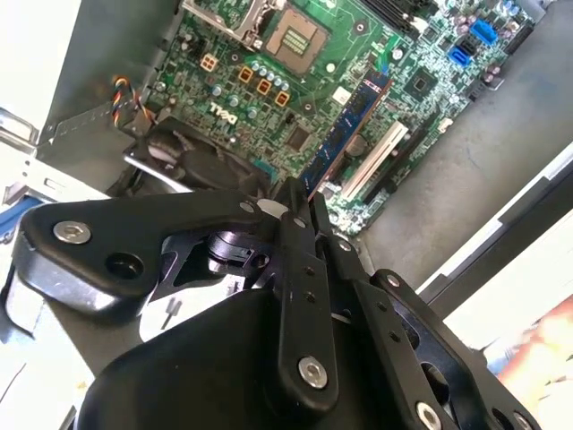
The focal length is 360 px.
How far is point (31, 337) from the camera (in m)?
0.07
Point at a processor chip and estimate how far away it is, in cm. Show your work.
Pixel: (297, 39)
Endpoints: (282, 64), (309, 19)
Apparent span = √((309 - 282)² + (64 - 19)²) = 52 px
Actual span ≈ 4.0 cm
Distance = focal length · actual span / apparent span = 360 · 4.0 / 52 = 27.7 cm
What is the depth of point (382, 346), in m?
0.08
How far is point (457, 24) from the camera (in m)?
0.28
